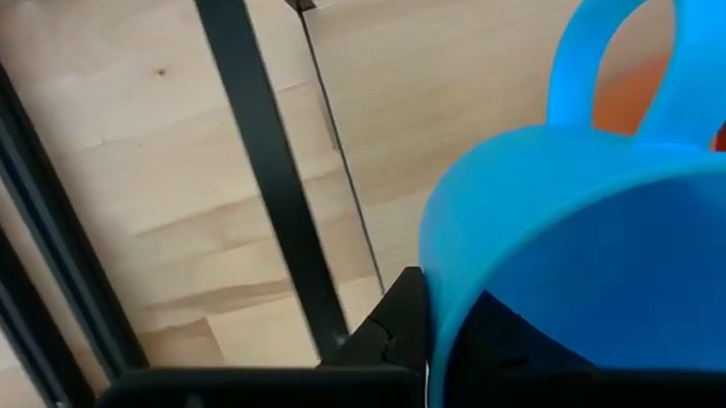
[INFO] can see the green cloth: N
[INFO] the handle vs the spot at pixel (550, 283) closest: the spot at pixel (550, 283)
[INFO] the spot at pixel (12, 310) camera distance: 30.0 centimeters
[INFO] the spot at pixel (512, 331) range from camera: 6.5 centimeters
